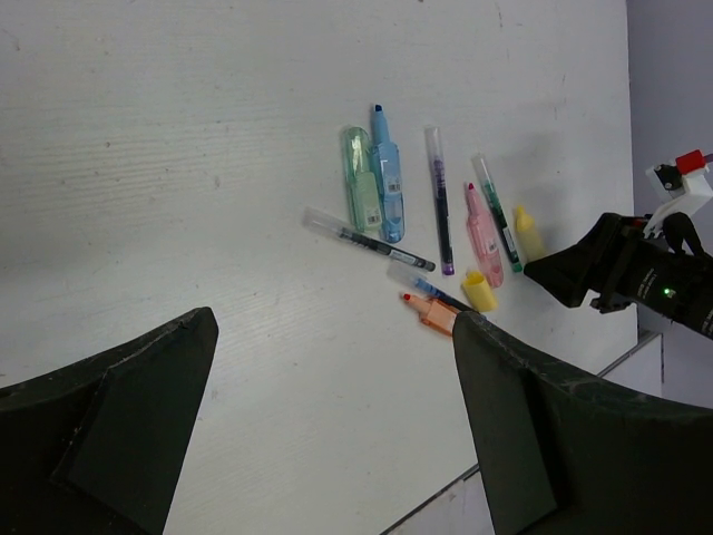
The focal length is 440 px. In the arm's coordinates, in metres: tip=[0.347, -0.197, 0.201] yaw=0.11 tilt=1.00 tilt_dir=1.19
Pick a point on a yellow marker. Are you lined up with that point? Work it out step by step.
Yellow marker: at (528, 234)
Where the gripper would land if it went straight down: (186, 285)
Error right in the picture ≈ 0.376 m
Error up in the picture ≈ 0.041 m
Picture right, in the arm's axes = (cos(yaw), sin(yaw)) = (cos(0.11), sin(0.11)) = (0.994, 0.110)
Picture up, in the arm's axes = (-sin(yaw), cos(yaw)) = (-0.110, 0.994)
Move = error right * picture right + error up * picture up = 0.376 * (0.994, 0.110) + 0.041 * (-0.110, 0.994) = (0.369, 0.082) m
Goal = tip + move = (0.347, -0.197) + (0.369, 0.082) = (0.716, -0.115) m
Length of the move = sqrt(0.369^2 + 0.082^2) = 0.378 m
Lined up (within 0.02 m)? 0.378 >= 0.02, so no
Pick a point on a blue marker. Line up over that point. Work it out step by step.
Blue marker: at (387, 166)
Where the gripper would land if it went straight down: (186, 285)
Error right in the picture ≈ 0.160 m
Error up in the picture ≈ 0.094 m
Picture right, in the arm's axes = (cos(yaw), sin(yaw)) = (cos(0.11), sin(0.11)) = (0.994, 0.110)
Picture up, in the arm's axes = (-sin(yaw), cos(yaw)) = (-0.110, 0.994)
Move = error right * picture right + error up * picture up = 0.160 * (0.994, 0.110) + 0.094 * (-0.110, 0.994) = (0.149, 0.111) m
Goal = tip + move = (0.347, -0.197) + (0.149, 0.111) = (0.496, -0.086) m
Length of the move = sqrt(0.149^2 + 0.111^2) = 0.186 m
Lined up already (within 0.02 m)? 0.186 >= 0.02, so no
